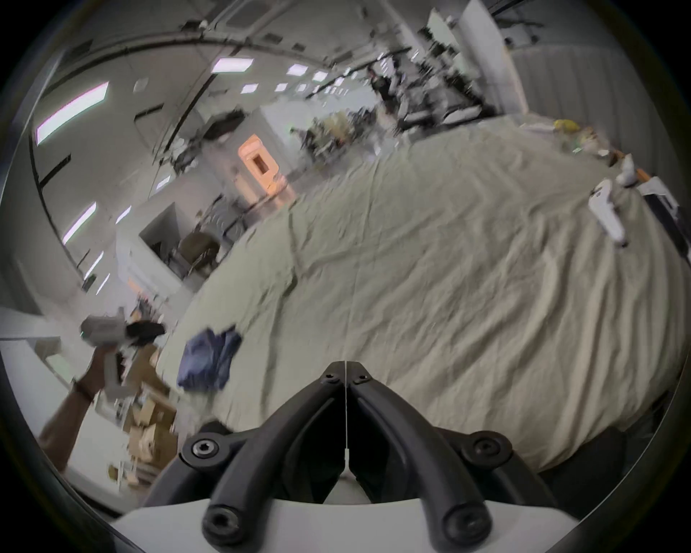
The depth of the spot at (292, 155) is 6297mm.
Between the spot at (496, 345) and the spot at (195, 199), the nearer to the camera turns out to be the spot at (496, 345).
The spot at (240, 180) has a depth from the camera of 6768mm.
